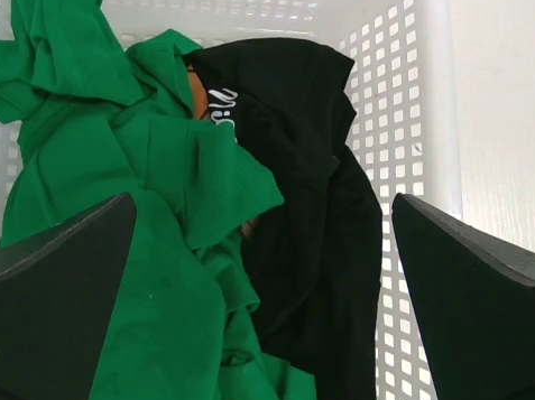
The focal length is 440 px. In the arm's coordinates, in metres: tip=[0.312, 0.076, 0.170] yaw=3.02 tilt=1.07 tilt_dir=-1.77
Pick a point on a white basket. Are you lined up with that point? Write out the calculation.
White basket: at (432, 25)
Where the gripper would land if lowered straight down: (242, 213)
Error right in the image ≈ 0.095 m
Error up in the image ≈ 0.095 m
Image right, in the arm's axes = (cos(yaw), sin(yaw)) = (cos(3.02), sin(3.02)) = (-0.993, 0.121)
Image up, in the arm's axes = (-sin(yaw), cos(yaw)) = (-0.121, -0.993)
Move = error right × image right + error up × image up = 0.095 × (-0.993, 0.121) + 0.095 × (-0.121, -0.993) = (-0.106, -0.083) m
New position = tip + move = (0.312, 0.076) + (-0.106, -0.083) = (0.206, -0.007) m
Length of the move = √((-0.106)² + (-0.083)²) = 0.135 m
Lined up (within 0.02 m)? 0.135 ≥ 0.02, so no
